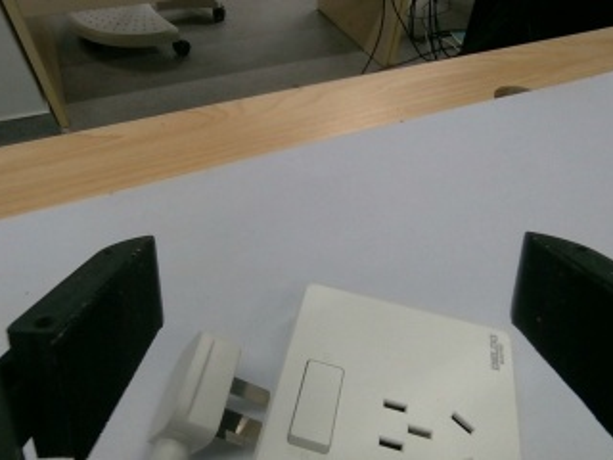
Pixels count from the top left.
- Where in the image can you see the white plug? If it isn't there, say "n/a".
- (202, 393)
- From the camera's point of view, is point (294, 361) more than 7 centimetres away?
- yes
